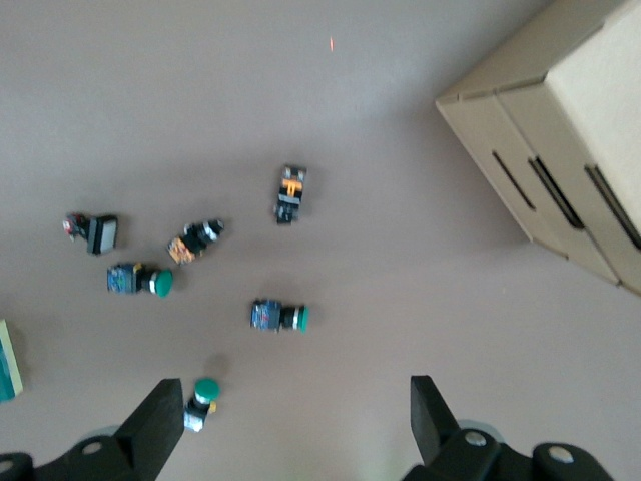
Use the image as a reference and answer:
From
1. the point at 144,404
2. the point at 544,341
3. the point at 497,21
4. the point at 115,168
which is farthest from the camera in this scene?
the point at 544,341

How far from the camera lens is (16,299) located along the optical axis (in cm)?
55.3

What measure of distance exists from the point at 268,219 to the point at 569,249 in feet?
1.200

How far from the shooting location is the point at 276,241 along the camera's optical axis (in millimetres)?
537

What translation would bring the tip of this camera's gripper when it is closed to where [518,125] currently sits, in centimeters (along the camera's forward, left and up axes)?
(16.6, -17.8, 15.9)

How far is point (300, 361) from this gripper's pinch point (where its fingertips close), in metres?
0.446

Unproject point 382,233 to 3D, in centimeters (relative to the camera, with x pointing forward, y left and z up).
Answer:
(53.8, -8.2, 1.1)

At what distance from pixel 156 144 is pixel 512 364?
609 mm

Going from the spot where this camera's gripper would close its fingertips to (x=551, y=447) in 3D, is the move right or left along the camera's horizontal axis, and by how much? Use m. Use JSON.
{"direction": "right", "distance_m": 0.070}

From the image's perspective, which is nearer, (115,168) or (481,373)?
(115,168)

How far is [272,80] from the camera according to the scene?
1.571 feet

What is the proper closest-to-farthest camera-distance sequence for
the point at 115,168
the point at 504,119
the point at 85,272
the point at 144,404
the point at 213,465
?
the point at 144,404 < the point at 504,119 < the point at 115,168 < the point at 85,272 < the point at 213,465

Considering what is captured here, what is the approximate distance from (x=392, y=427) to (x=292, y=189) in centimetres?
42.3

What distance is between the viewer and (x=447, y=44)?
471mm

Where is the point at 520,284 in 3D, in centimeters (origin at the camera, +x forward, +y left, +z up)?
(56.3, -28.8, -6.1)

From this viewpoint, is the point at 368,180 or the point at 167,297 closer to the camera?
the point at 368,180

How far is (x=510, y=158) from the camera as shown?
397 millimetres

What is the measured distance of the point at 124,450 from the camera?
110mm

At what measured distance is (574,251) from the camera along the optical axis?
16.63 inches

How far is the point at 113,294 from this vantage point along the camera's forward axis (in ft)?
1.817

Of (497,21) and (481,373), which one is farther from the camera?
(481,373)

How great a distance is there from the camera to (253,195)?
51.9cm

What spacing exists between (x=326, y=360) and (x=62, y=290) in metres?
0.396

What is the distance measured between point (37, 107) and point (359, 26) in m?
0.412

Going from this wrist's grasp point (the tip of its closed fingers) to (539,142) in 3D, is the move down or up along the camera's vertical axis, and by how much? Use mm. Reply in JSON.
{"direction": "up", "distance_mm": 142}

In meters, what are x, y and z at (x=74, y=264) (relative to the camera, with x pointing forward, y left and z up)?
(0.540, 0.349, -0.031)

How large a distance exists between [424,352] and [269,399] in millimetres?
252
